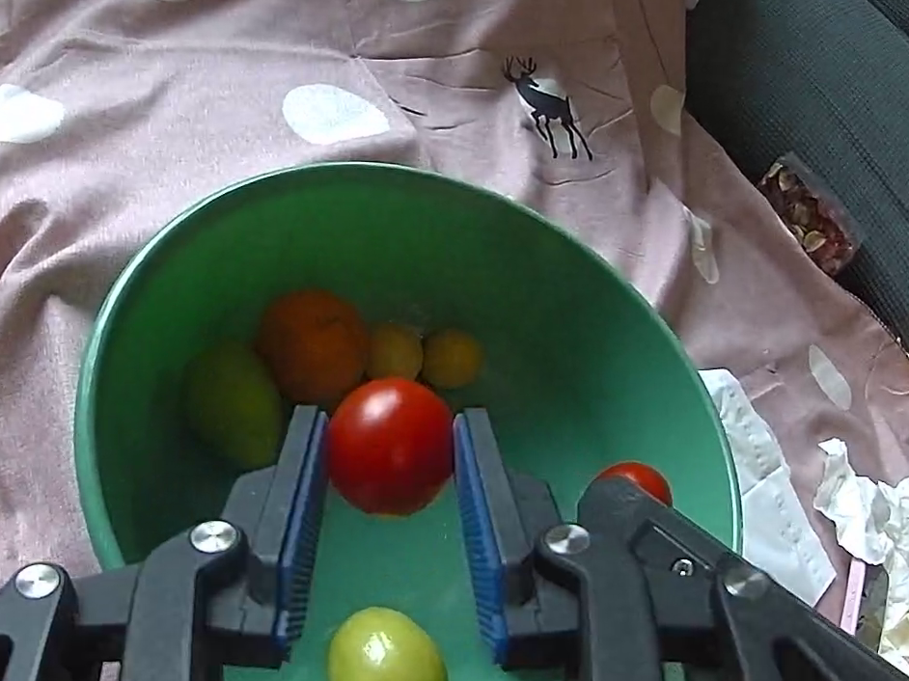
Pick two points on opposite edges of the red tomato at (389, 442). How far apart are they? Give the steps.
Actual size ~ 2.9 cm
Edges: (389, 378), (389, 514)
Size in the image = 514 - 378 = 136 px
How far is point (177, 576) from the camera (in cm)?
6.6
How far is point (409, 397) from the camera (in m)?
0.120
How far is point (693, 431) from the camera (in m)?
0.191
